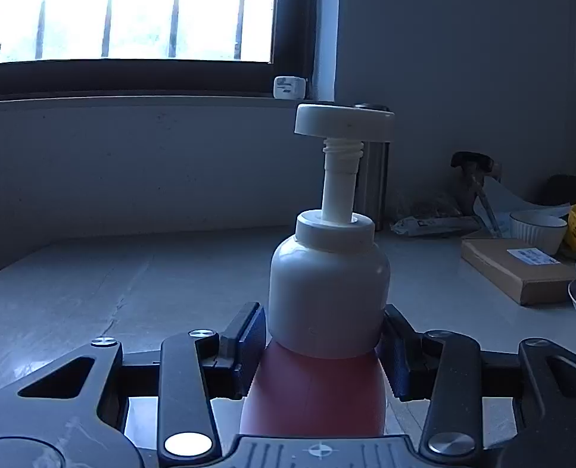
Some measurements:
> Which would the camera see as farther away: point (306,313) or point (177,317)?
point (177,317)
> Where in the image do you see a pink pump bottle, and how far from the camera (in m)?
(322,320), 0.12 m
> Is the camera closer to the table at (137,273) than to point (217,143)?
yes
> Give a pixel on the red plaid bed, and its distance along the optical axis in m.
not found
